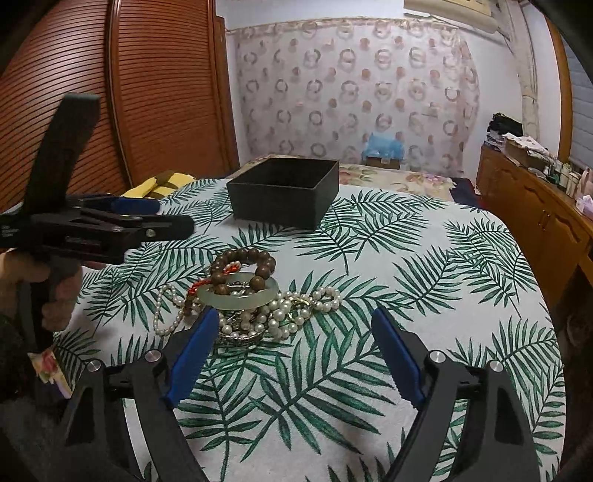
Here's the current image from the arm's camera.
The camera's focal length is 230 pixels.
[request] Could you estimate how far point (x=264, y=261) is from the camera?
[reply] 0.23 m
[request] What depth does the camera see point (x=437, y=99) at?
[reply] 1.36 m
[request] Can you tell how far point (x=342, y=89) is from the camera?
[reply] 1.64 m
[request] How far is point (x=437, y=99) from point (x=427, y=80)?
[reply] 0.19 m
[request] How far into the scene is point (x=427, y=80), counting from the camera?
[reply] 1.30 m
